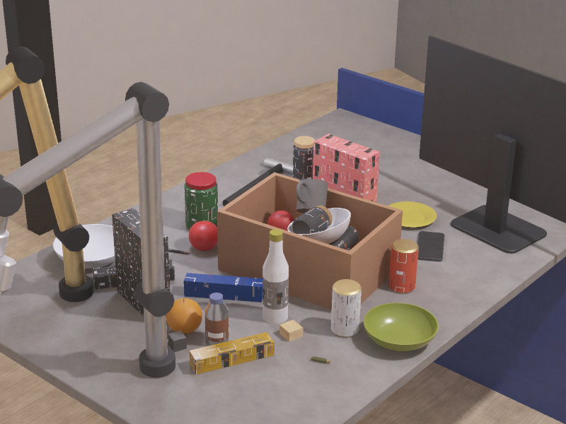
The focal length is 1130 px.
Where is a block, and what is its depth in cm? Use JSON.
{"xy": [291, 330], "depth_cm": 258.4}
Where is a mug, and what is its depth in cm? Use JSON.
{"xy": [310, 194], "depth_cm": 282.9}
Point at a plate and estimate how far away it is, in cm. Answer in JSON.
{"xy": [415, 213], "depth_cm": 312.8}
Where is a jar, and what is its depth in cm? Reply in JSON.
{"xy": [313, 221], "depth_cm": 272.5}
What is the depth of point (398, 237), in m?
2.819
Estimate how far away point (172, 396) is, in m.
2.405
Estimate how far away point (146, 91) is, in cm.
216.4
